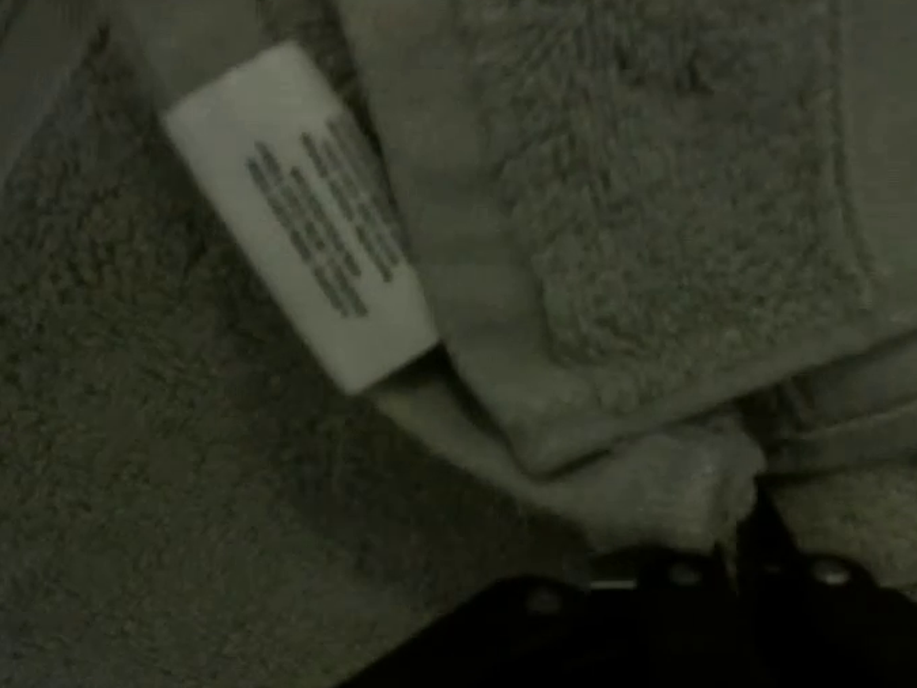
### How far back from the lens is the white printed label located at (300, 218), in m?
0.148 m

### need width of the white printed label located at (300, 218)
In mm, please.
23 mm

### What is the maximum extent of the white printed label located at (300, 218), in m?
0.050 m

